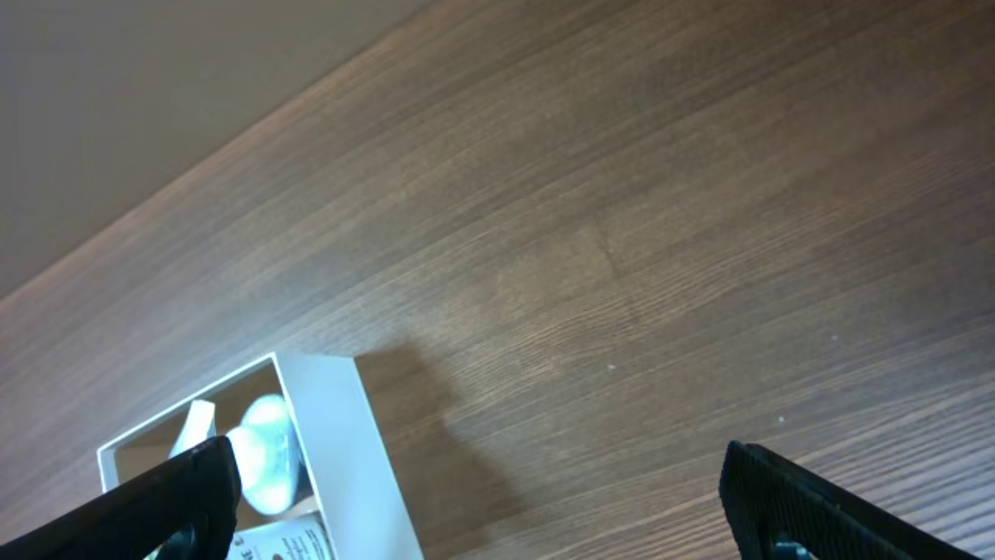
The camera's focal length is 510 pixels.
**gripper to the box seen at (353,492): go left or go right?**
left

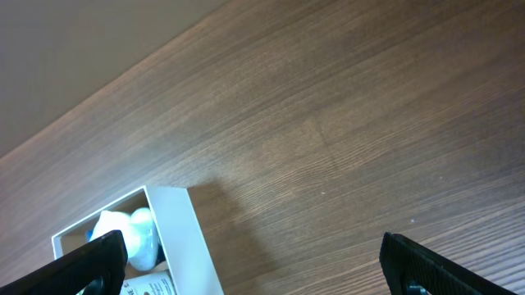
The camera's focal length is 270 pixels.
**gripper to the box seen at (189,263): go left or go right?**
left

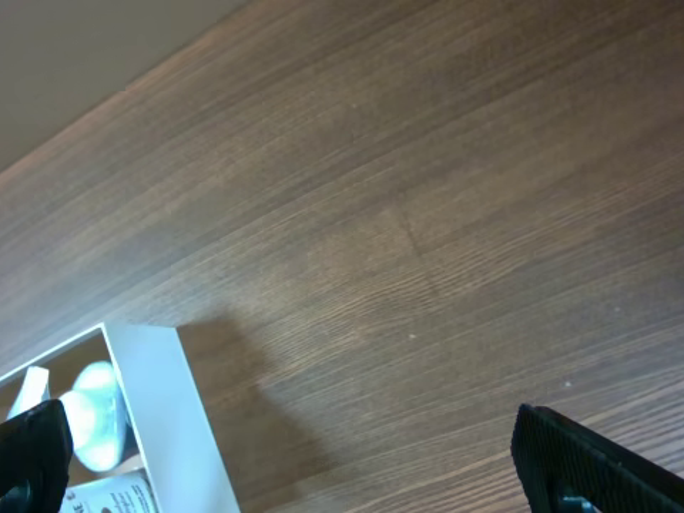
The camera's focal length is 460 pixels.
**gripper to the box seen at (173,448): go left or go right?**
left

